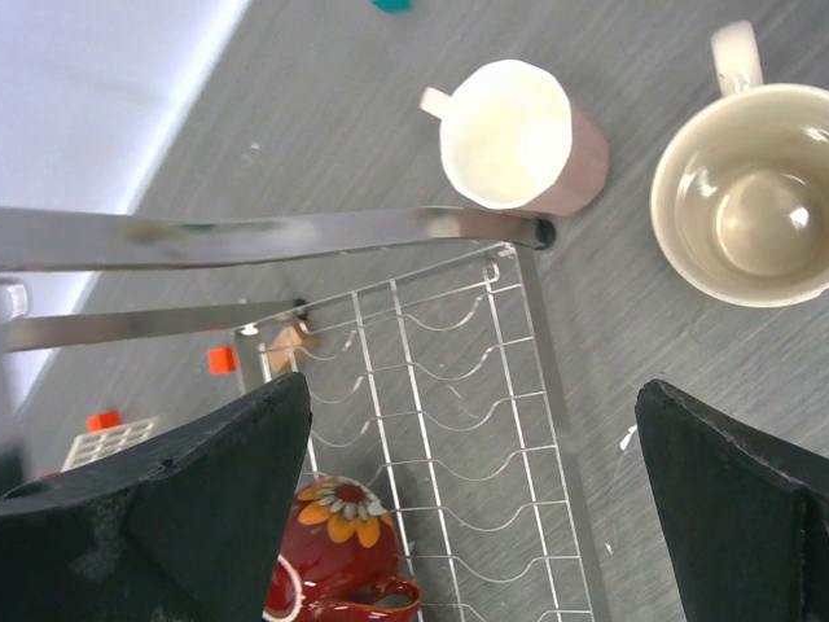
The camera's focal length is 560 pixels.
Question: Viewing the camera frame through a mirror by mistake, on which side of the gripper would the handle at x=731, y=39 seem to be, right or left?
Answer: left

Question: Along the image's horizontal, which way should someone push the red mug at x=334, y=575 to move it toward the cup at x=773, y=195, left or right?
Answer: right

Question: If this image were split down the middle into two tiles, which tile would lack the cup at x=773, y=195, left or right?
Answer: left

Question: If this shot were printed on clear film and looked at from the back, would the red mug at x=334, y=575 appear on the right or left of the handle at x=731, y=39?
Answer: right

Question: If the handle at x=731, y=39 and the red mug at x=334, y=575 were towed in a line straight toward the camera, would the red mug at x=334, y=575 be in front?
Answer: no

